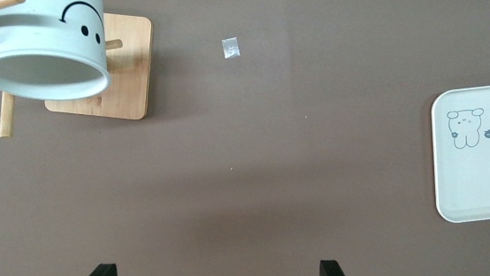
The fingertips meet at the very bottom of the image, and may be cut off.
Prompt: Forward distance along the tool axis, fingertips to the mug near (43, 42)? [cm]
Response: That'd be 9.8 cm.

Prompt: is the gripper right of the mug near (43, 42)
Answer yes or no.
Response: Yes

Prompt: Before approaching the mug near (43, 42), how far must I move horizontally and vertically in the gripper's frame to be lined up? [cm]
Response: Shift 13.7 cm to the left and 12.6 cm up.

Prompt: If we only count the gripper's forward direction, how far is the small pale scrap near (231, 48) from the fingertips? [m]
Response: 0.394 m more.

